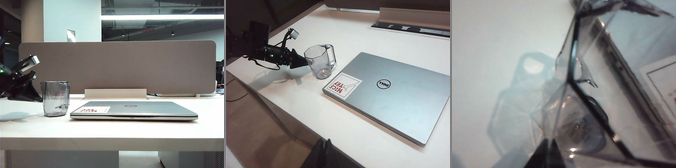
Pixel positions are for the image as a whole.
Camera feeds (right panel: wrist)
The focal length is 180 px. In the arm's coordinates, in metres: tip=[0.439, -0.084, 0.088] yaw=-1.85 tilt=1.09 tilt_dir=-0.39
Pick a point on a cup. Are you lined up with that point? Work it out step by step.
Cup: at (602, 78)
Going straight down, the gripper lands at: (539, 159)
Offset right in the picture ~ 0.059 m
Offset up in the picture ~ 0.080 m
Picture right, in the arm's axes = (cos(yaw), sin(yaw)) = (cos(-1.85), sin(-1.85)) = (-0.276, -0.961)
Picture up, in the arm's axes = (-sin(yaw), cos(yaw)) = (0.961, -0.276)
Move = offset right * picture right + offset up * picture up = 0.059 * (-0.276, -0.961) + 0.080 * (0.961, -0.276) = (0.061, -0.079) m
Goal = tip + move = (0.439, -0.084) + (0.061, -0.079) = (0.500, -0.163) m
Distance to move = sqrt(0.061**2 + (-0.079)**2) = 0.100 m
Lined up (within 0.02 m)? 0.100 >= 0.02, so no
